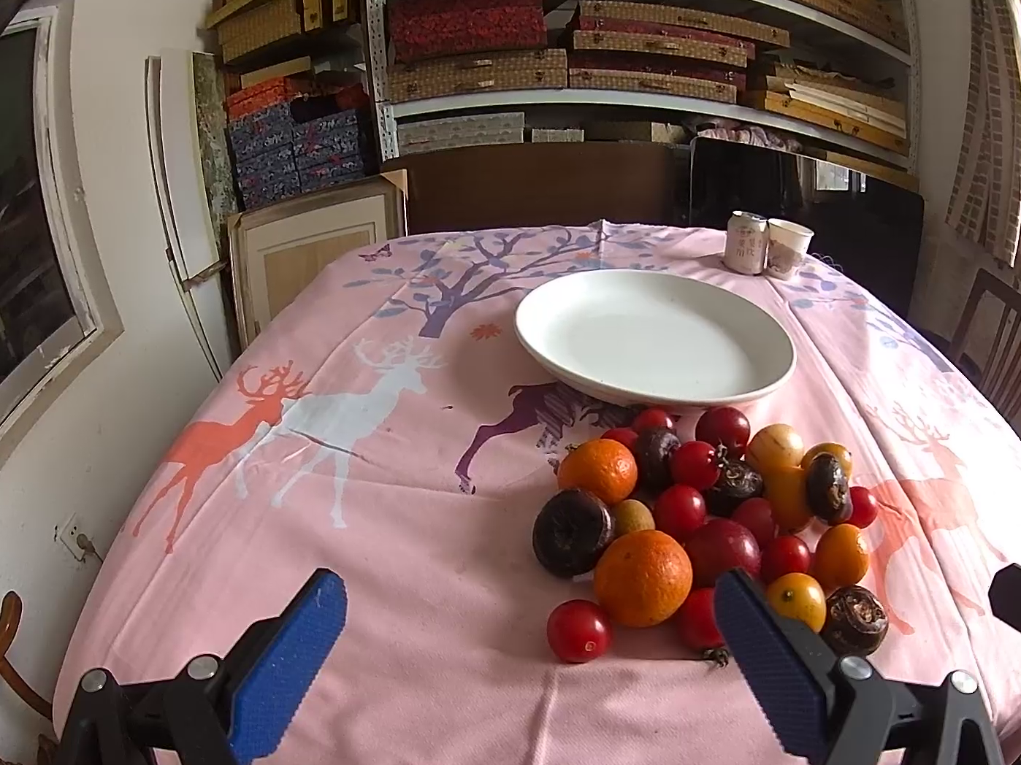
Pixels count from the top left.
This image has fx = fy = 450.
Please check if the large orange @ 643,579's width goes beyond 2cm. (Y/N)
Y
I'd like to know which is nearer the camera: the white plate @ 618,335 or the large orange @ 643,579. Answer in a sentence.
Checking the white plate @ 618,335 against the large orange @ 643,579, the one with less depth is the large orange.
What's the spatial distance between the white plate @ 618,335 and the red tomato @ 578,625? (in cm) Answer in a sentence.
Going straight from the white plate @ 618,335 to the red tomato @ 578,625 covers 30.5cm.
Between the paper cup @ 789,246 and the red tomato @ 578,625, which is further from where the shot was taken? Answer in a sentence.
Of the two, the red tomato @ 578,625 and the paper cup @ 789,246, the farther is the paper cup.
